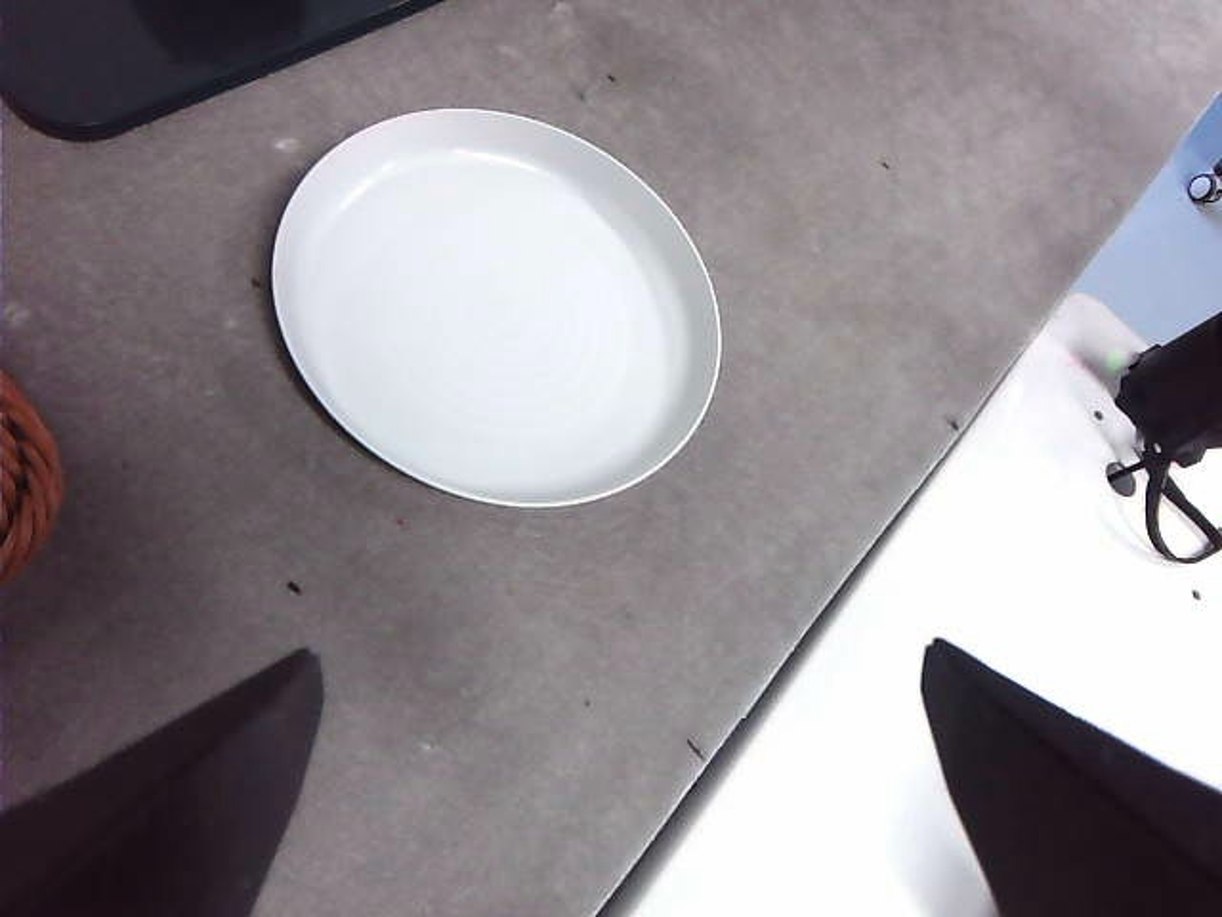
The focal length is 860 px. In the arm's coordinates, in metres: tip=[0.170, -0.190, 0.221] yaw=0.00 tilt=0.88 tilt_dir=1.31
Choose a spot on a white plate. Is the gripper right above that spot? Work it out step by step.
White plate: at (493, 304)
Spot straight below the gripper: (451, 815)
Gap right in the picture ≈ -0.002 m
Gap up in the picture ≈ 0.199 m
Picture right, in the arm's axes = (cos(yaw), sin(yaw)) = (cos(0.00), sin(0.00)) = (1.000, 0.000)
Picture up, in the arm's axes = (-sin(yaw), cos(yaw)) = (0.000, 1.000)
Move = gap right × picture right + gap up × picture up = -0.002 × (1.000, 0.000) + 0.199 × (0.000, 1.000) = (-0.002, 0.199) m
Target = tip + move = (0.170, -0.190) + (-0.002, 0.199) = (0.168, 0.009) m
Distance to move = √((-0.002)² + 0.199²) = 0.199 m
Lined up (within 0.02 m)? 0.199 ≥ 0.02, so no
